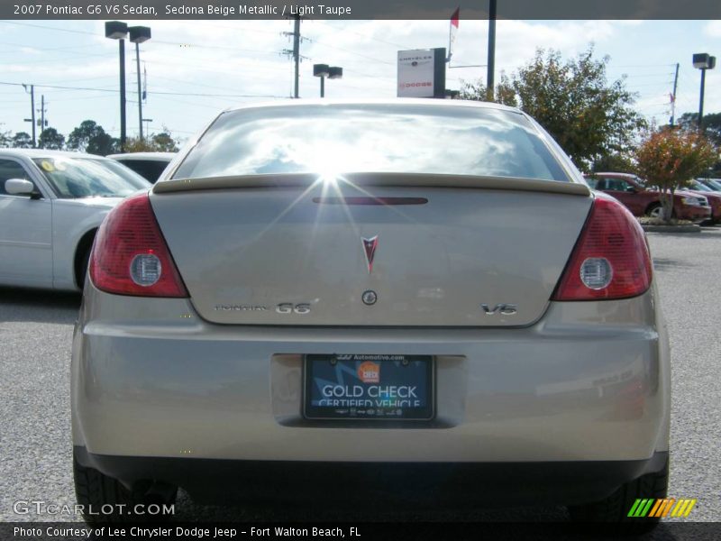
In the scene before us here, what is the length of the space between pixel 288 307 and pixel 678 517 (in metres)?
1.73

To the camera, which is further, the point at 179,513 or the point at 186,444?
the point at 179,513

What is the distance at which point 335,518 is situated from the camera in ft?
10.6

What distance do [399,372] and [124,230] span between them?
920mm

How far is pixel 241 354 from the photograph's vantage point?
2.45 metres

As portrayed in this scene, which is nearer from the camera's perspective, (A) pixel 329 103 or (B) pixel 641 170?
(A) pixel 329 103

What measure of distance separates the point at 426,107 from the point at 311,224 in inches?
44.0

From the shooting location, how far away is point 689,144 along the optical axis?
23.7 m

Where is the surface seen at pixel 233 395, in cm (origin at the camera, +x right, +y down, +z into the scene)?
(-35, 34, 243)

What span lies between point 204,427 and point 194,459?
0.32ft

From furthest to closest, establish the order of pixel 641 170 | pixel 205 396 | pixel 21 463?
pixel 641 170
pixel 21 463
pixel 205 396

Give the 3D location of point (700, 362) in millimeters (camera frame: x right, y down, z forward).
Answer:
(2398, 645, 6270)

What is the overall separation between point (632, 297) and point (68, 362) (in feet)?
14.4

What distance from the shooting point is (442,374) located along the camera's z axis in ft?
8.05

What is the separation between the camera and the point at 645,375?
251 cm

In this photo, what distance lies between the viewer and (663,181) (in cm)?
2422

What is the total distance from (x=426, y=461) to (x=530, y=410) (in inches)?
12.4

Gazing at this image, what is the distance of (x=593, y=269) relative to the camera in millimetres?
2570

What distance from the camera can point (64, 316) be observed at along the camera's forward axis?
808cm

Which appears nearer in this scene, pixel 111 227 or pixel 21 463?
pixel 111 227

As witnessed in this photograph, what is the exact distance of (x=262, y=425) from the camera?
243cm

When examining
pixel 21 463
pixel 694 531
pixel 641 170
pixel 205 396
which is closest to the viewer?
pixel 205 396

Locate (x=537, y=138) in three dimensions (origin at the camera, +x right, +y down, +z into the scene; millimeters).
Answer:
(640, -477, 3215)
